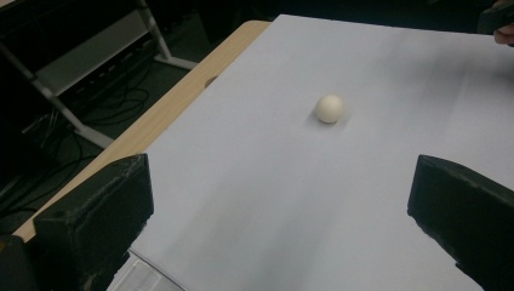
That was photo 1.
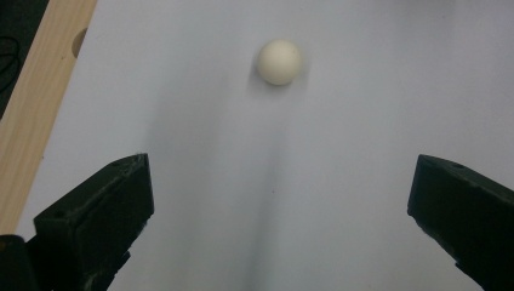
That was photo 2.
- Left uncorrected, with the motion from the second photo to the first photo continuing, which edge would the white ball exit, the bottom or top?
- bottom
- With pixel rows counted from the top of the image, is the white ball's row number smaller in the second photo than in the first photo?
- yes
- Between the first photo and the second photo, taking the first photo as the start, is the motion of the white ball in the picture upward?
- yes
